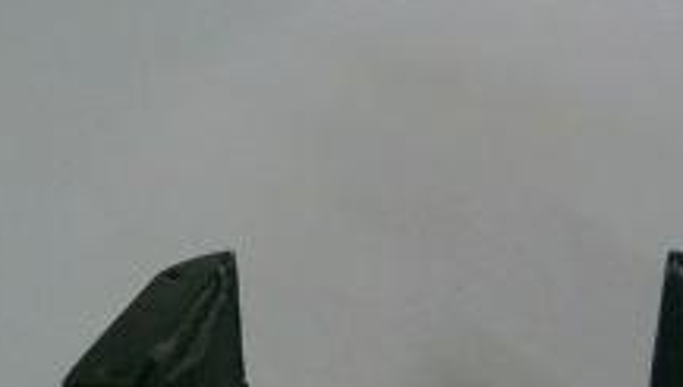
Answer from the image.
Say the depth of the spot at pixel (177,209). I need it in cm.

17.4

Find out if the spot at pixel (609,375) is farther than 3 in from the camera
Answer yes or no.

Yes.

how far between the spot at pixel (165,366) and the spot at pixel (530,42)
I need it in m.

0.156

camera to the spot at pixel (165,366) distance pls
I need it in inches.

2.8

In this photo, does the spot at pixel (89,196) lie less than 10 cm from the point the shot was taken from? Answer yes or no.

No.

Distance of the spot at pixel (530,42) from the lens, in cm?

19.6

